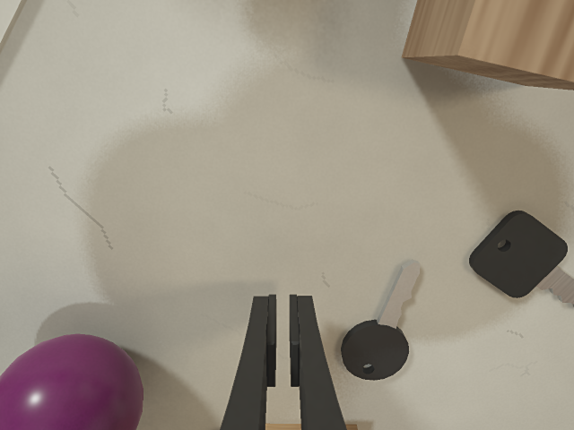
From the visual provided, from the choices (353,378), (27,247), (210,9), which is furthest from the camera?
(353,378)

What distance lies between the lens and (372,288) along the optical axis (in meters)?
0.13

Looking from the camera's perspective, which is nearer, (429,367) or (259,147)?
(259,147)

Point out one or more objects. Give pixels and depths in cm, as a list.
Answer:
- key (523, 258): 12.4 cm
- ball (72, 387): 10.3 cm

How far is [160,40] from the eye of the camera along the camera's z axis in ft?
0.34

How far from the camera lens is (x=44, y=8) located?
100mm

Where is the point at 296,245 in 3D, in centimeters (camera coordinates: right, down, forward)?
(0.3, 0.9, 12.4)

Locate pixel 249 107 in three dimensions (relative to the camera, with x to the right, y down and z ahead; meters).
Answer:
(-0.010, -0.029, 0.109)

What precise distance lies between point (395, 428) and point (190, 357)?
7.9cm

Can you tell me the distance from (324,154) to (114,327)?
3.37 inches

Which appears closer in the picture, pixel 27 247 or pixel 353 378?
pixel 27 247

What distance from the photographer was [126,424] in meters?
0.11

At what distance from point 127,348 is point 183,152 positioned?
69 millimetres

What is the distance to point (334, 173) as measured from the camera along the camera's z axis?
116mm

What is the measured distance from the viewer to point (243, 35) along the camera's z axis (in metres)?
0.10

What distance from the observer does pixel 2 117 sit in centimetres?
10.8

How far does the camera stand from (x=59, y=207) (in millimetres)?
117

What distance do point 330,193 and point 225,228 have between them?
32mm
